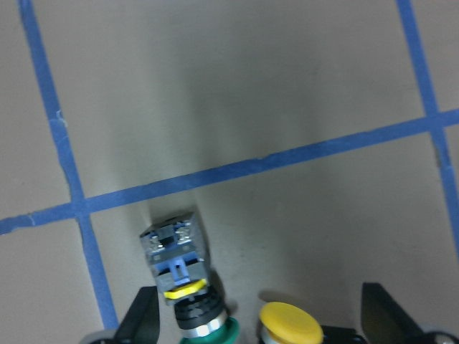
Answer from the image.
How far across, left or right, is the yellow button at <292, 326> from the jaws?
Right: 0.9 in.
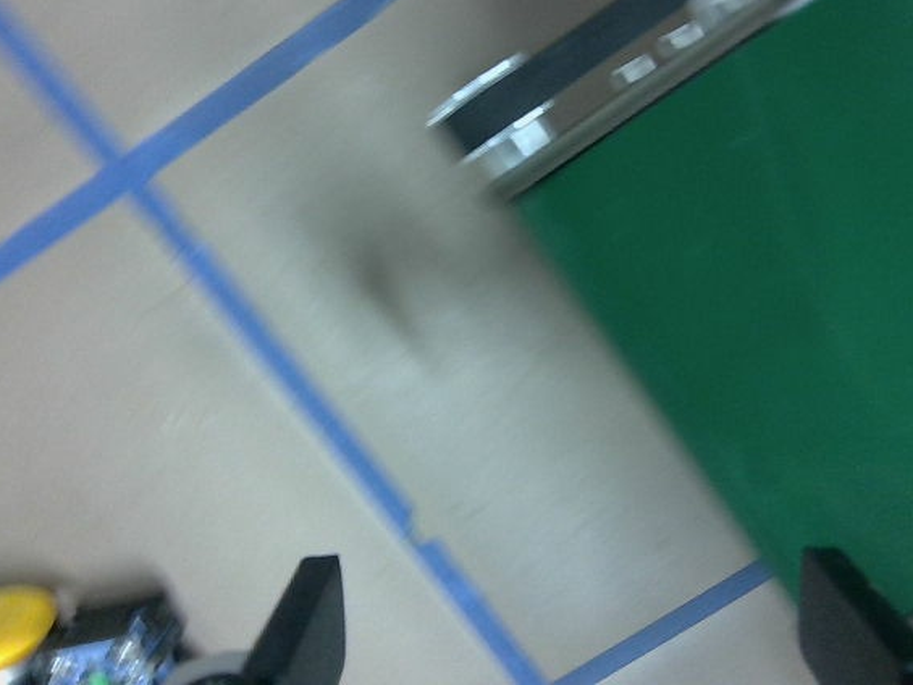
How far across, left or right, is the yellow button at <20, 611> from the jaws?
Left: 6.8 in.
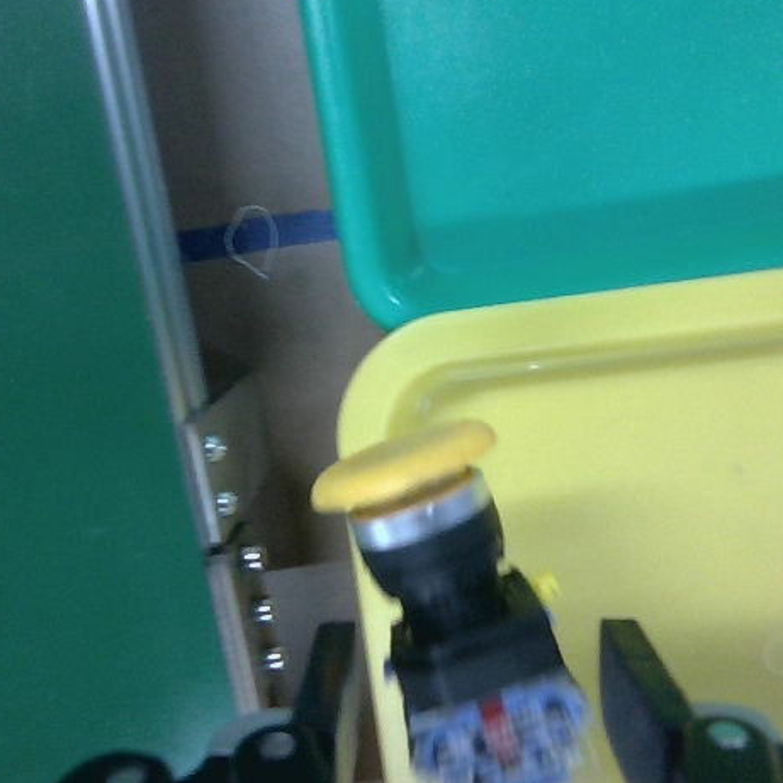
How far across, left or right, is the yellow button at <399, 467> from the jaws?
Left: 0.6 in.
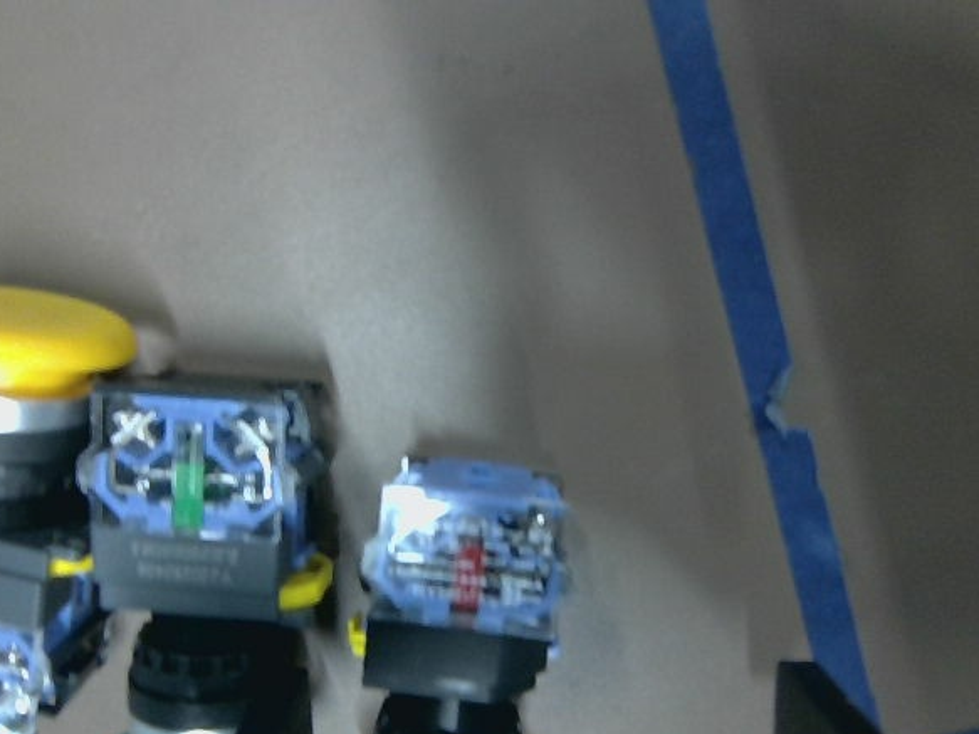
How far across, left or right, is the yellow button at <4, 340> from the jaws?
Left: 3.5 in.
